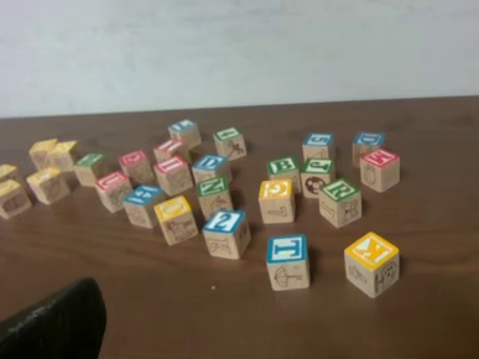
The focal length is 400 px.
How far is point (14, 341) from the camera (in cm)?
6.8
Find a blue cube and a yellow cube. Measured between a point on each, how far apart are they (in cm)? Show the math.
Blue cube: pixel (287, 260), depth ≈ 29.8 cm
Yellow cube: pixel (373, 264), depth ≈ 28.6 cm
Offset across the image ≈ 6.1 cm
Depth offset = 29.8 - 28.6 = 1.2 cm
Straight-line distance = √(offset across the image² + depth offset²) = √(6.1² + 1.2²) = 6.2 cm
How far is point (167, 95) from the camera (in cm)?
66.6
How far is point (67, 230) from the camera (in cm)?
41.7
